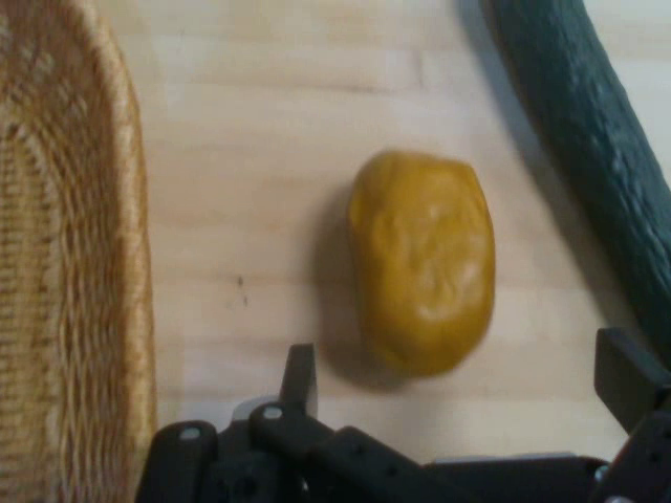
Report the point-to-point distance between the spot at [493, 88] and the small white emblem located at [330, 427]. Not in this picture
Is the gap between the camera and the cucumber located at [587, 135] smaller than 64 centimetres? Yes
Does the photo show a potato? Yes
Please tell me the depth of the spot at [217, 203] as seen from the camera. Approx. 28.2 centimetres
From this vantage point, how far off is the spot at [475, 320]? Approx. 23.2 centimetres
